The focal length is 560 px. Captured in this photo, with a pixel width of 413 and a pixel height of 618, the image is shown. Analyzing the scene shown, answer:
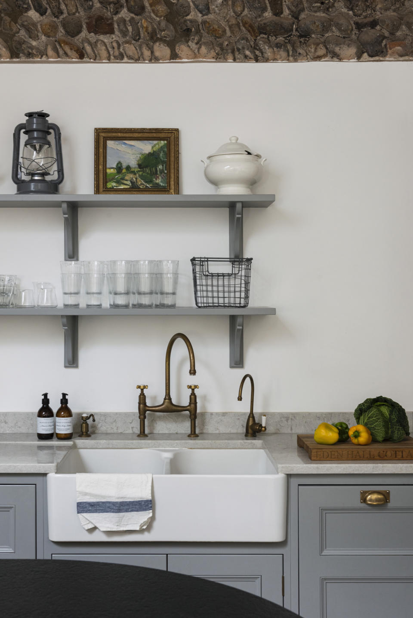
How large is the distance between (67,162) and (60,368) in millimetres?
890

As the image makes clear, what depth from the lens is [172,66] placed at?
243cm

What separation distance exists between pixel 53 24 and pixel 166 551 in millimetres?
2154

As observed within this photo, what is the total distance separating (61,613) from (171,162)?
206 cm

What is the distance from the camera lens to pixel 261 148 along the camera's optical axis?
8.01 feet

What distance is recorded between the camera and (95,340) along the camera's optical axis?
243 centimetres

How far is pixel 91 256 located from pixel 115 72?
31.5 inches

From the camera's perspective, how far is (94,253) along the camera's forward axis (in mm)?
2432

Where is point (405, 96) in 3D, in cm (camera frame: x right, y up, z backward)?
(86, 92, -244)

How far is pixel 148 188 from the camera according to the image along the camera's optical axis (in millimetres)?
2391

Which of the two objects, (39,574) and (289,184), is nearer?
(39,574)

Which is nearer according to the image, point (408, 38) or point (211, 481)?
point (211, 481)

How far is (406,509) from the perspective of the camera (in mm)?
1893

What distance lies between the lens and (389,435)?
209 centimetres

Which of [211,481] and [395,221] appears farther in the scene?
[395,221]

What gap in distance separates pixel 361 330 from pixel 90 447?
1.23m

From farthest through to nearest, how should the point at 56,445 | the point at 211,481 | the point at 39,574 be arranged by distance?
the point at 56,445 → the point at 211,481 → the point at 39,574

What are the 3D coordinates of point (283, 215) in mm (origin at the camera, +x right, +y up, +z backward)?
(334, 406, -2439)

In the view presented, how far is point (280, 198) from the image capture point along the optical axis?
96.0 inches

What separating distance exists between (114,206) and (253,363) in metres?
0.90

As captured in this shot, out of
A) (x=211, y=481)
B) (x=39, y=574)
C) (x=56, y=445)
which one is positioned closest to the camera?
(x=39, y=574)

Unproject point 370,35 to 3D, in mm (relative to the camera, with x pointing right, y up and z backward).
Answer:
(706, 1181, -2434)

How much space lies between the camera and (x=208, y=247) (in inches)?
96.0
